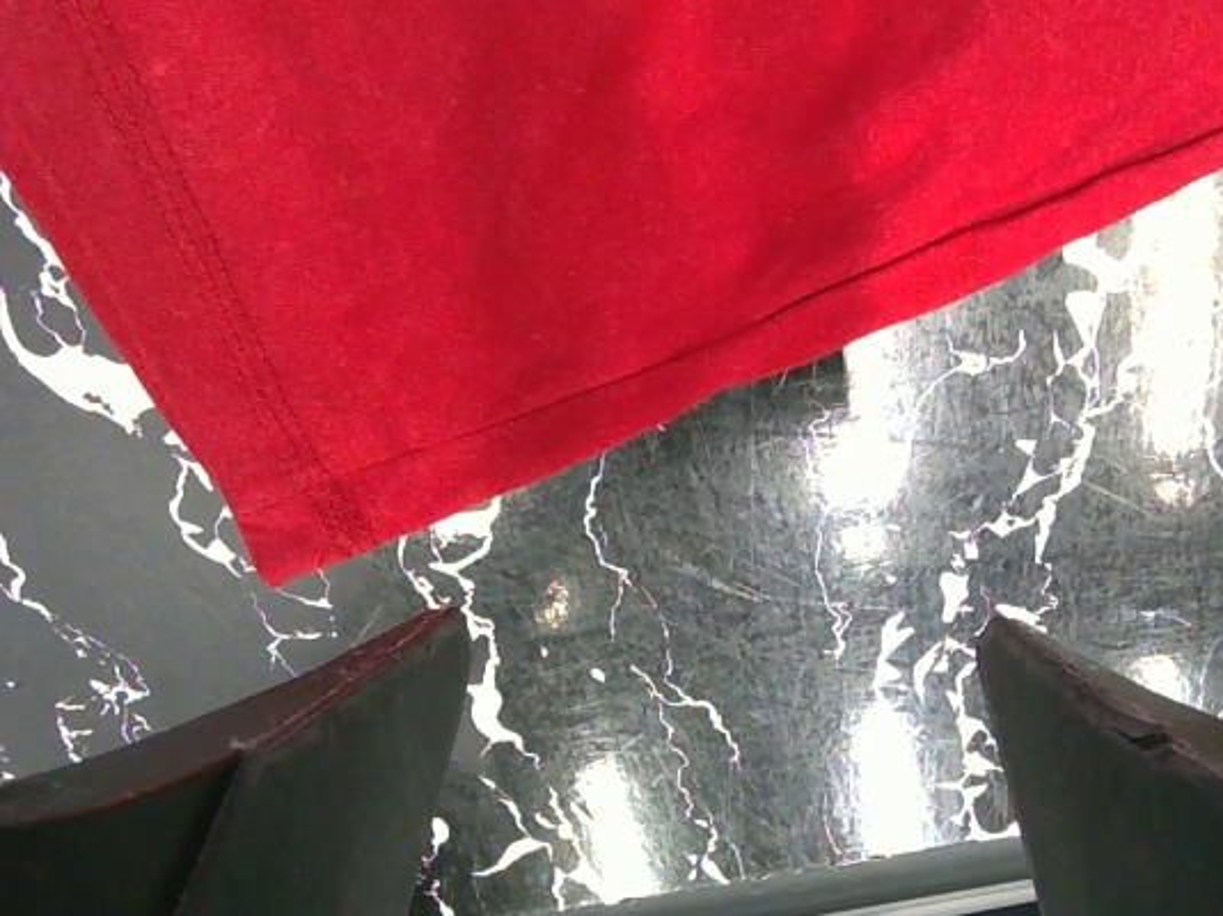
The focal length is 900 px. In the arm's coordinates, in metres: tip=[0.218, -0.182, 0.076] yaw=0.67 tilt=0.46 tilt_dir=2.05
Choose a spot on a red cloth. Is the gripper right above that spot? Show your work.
Red cloth: pixel (420, 232)
Going straight down, the gripper lands at: (701, 486)
Gap right in the image ≈ -0.056 m
Gap up in the image ≈ 0.058 m
Image right, in the arm's axes = (cos(yaw), sin(yaw)) = (cos(0.67), sin(0.67)) = (0.784, 0.621)
Image up, in the arm's axes = (-sin(yaw), cos(yaw)) = (-0.621, 0.784)
Move = gap right · image right + gap up · image up = -0.056 · (0.784, 0.621) + 0.058 · (-0.621, 0.784) = (-0.080, 0.011) m
New position = tip + move = (0.218, -0.182) + (-0.080, 0.011) = (0.138, -0.171) m
Length of the move = √((-0.080)² + 0.011²) = 0.081 m
Lined up (within 0.02 m)? 0.081 ≥ 0.02, so no
